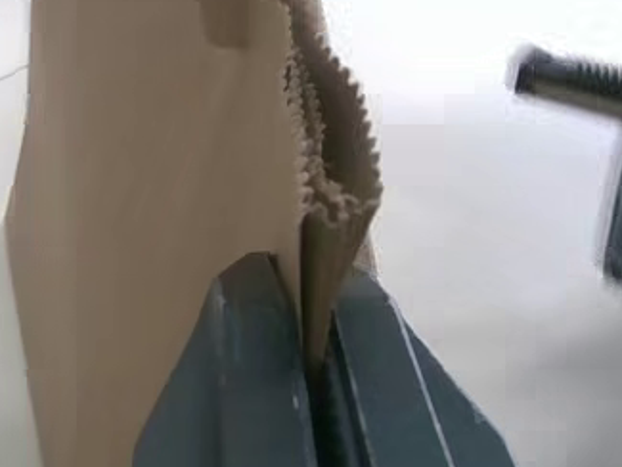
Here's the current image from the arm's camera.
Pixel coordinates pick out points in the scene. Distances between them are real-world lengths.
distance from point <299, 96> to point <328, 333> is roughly 1.0 inches
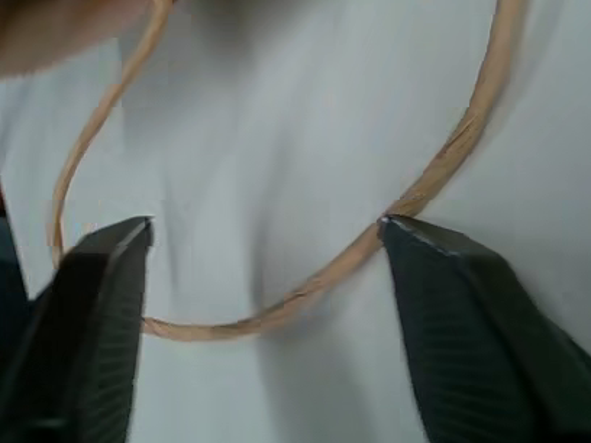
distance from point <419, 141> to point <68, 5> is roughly 4.4 inches
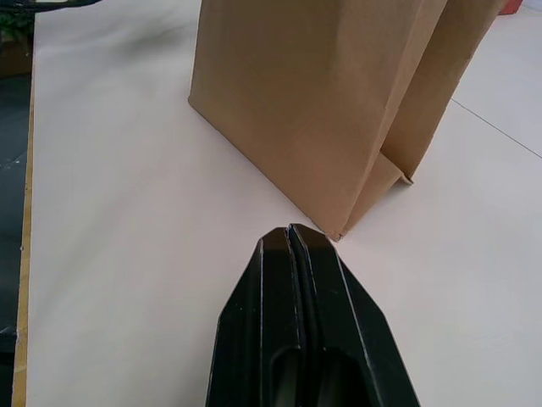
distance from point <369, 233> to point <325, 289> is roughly 6.0 inches
